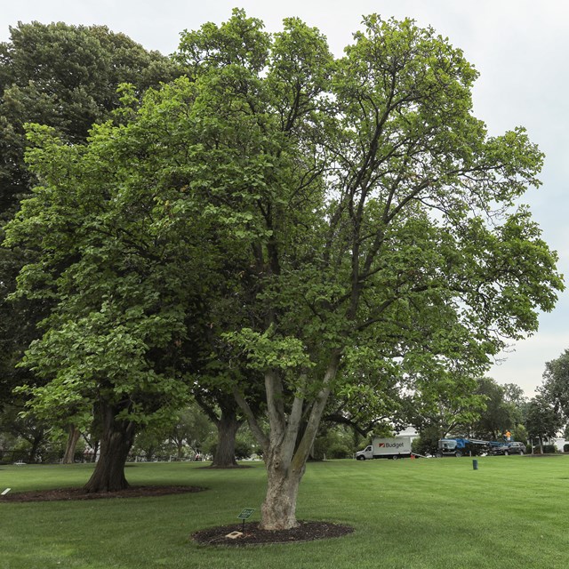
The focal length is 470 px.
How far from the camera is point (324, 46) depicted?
38.5ft

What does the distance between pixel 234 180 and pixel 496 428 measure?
6520 centimetres

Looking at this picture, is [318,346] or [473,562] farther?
[318,346]

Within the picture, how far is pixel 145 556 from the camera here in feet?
30.7

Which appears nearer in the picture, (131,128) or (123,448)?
(131,128)

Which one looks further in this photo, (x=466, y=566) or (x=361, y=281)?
(x=361, y=281)

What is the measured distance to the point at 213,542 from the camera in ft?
34.0

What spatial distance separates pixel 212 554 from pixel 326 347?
4.76 metres

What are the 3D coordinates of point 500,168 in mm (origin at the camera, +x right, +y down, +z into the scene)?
(5164, -2779, 11367)

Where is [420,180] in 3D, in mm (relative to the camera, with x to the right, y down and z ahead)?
(3415, -2614, 11875)

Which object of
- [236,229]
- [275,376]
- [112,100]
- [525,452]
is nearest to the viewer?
[236,229]

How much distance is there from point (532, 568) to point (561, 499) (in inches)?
368

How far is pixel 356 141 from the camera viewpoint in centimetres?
1263

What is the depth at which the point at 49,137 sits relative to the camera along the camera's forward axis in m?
12.5

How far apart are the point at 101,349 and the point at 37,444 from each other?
6412cm

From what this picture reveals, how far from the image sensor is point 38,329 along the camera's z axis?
1641 cm

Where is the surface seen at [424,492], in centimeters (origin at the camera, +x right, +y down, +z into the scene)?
(552, 822, 1870)

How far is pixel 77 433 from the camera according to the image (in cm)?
5288

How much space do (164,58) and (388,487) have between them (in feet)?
73.6

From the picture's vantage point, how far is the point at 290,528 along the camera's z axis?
36.2ft

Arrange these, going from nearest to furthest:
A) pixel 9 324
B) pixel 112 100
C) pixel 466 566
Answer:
pixel 466 566 → pixel 9 324 → pixel 112 100

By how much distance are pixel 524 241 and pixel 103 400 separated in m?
15.1

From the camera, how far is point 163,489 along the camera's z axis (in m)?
21.5
